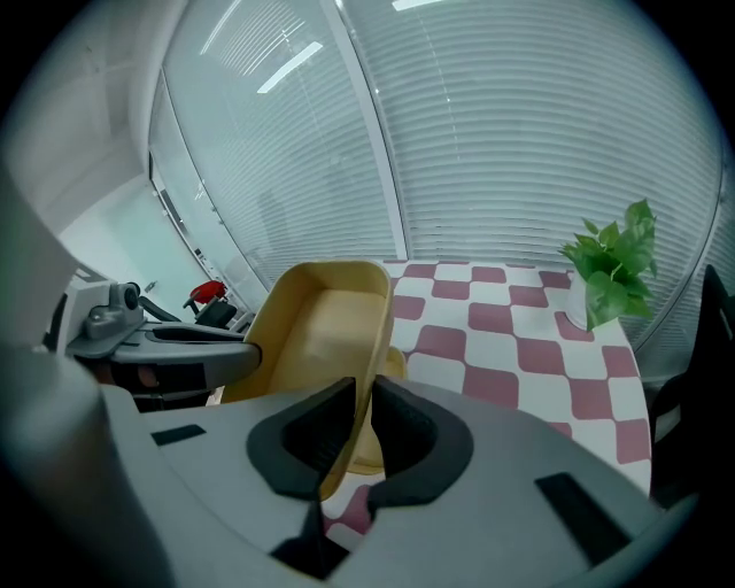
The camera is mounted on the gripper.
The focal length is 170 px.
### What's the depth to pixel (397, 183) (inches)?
Its depth is about 16 inches.

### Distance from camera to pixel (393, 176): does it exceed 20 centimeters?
yes

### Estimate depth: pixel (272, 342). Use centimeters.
Roughly 15 centimeters.

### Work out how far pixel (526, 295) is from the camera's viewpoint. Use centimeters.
Close to 29 centimeters.

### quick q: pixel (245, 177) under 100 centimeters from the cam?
yes

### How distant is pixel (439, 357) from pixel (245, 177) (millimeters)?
Straight line: 938 millimeters.

